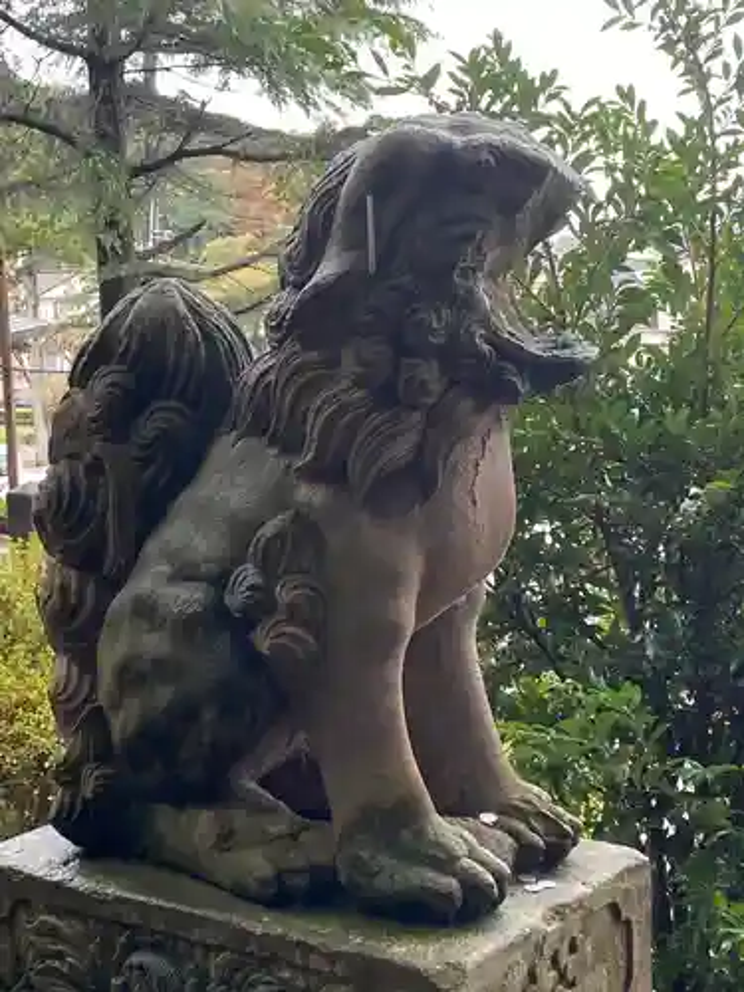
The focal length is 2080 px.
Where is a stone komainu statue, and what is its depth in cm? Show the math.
Pixel: (310, 548)
Endpoints: (239, 893), (399, 125)
Span in pixels = sqrt((399 - 239)^2 + (893 - 125)^2) = 784 px
True span ≈ 85.0 cm
Depth = focal length * true span / span in pixels = 2080 * 85.0 / 784 = 225.5 cm
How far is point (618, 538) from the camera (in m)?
3.319
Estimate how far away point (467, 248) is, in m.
2.199
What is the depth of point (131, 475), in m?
2.379
